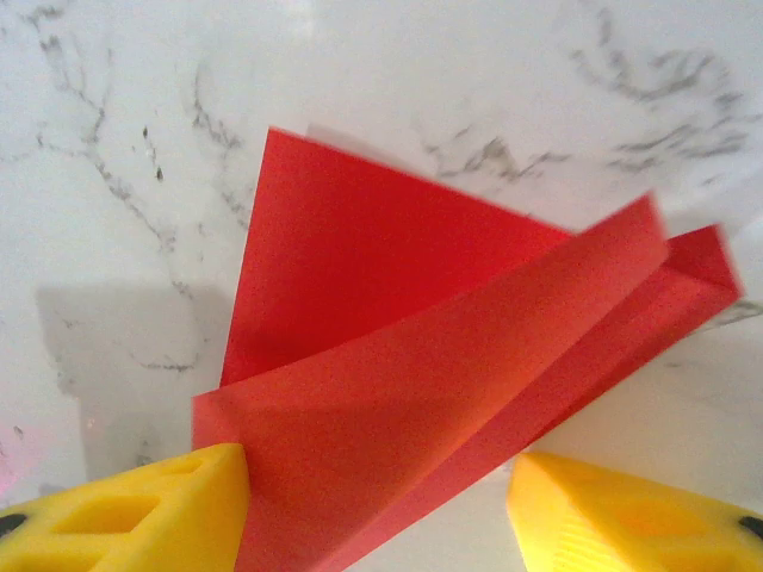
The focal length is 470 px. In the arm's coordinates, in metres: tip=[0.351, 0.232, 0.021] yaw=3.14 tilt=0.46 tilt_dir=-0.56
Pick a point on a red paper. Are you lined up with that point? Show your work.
Red paper: at (366, 333)
Going straight down, the gripper lands at: (384, 470)
Error right in the image ≈ -0.006 m
Error up in the image ≈ 0.027 m
Image right, in the arm's axes = (cos(yaw), sin(yaw)) = (cos(3.14), sin(3.14)) = (-1.000, 0.002)
Image up, in the arm's axes = (-sin(yaw), cos(yaw)) = (-0.002, -1.000)
Move = error right × image right + error up × image up = -0.006 × (-1.000, 0.002) + 0.027 × (-0.002, -1.000) = (0.006, -0.027) m
New position = tip + move = (0.351, 0.232) + (0.006, -0.027) = (0.357, 0.205) m
Distance to move = √(0.006² + (-0.027)²) = 0.028 m
Lined up (within 0.02 m)? 0.028 ≥ 0.02, so no
